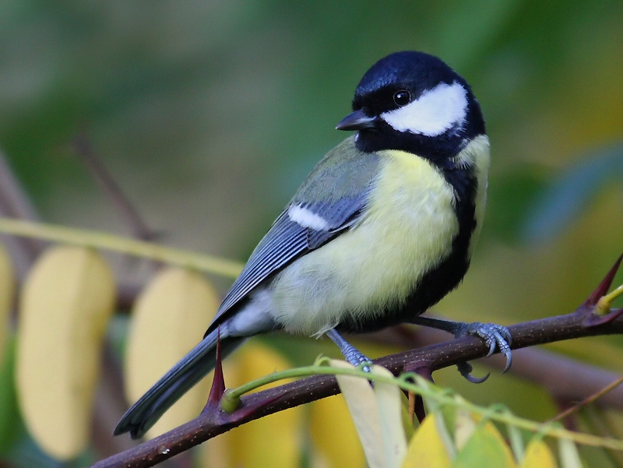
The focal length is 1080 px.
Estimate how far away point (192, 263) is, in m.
0.27
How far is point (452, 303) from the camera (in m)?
0.38
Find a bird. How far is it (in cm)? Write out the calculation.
Location: (363, 228)
Endpoints: (139, 437), (478, 103)
Apparent span = √((478 − 139)² + (437 − 103)²) = 476 px
Real span ≈ 12.7 cm
Distance = focal length × real span / apparent span = 1080 × 12.7 / 476 = 28.8 cm
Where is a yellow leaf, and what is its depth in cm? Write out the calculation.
Location: (62, 345)
Endpoints: (53, 455), (72, 247)
Apparent span = √((72 − 53)² + (455 − 247)²) = 209 px
Real span ≈ 5.1 cm
Distance = focal length × real span / apparent span = 1080 × 5.1 / 209 = 26.4 cm
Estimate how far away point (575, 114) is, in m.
0.35
